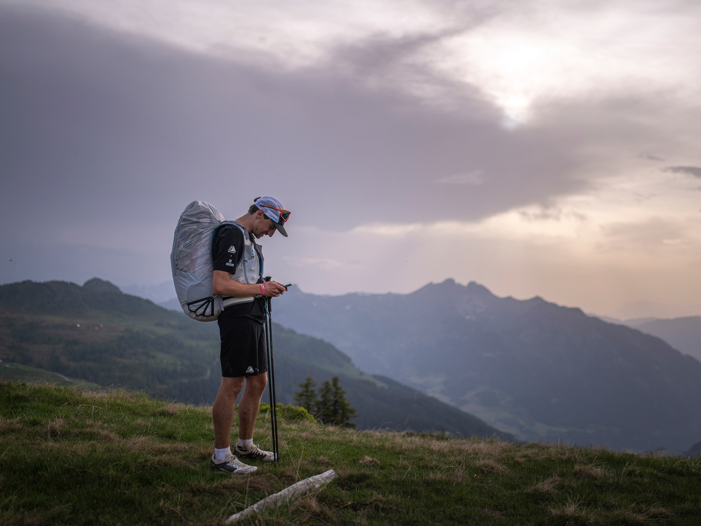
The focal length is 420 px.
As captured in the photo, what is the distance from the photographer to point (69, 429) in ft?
21.8

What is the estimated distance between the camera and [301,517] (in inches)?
167

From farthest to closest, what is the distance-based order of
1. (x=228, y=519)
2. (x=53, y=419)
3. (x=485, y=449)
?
1. (x=485, y=449)
2. (x=53, y=419)
3. (x=228, y=519)

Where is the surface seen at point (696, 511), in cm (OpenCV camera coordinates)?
(453, 326, 548)

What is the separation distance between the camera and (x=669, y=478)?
275 inches

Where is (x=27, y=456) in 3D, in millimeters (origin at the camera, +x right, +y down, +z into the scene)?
(-3780, 2269, 5026)

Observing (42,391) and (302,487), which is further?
(42,391)

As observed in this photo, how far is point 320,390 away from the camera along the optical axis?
34.4m

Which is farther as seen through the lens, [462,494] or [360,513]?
[462,494]

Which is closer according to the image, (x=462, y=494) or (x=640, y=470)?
(x=462, y=494)

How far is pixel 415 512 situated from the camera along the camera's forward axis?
4.84 metres

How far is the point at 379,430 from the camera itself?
1260 centimetres

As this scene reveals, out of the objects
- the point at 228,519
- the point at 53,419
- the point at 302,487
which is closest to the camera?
the point at 228,519

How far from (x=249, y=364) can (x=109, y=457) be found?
6.54 feet

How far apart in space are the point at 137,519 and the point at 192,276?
8.88 feet

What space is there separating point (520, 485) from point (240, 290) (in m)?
4.90

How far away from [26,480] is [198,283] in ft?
8.91

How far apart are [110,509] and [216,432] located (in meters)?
1.51

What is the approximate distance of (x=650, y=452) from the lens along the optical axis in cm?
935

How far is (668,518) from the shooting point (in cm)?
519

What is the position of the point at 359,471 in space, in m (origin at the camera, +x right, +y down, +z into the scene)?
(0.13, 2.93, 5.94)

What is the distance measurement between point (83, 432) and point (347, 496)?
4.39 metres

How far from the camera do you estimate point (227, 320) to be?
5.61 metres
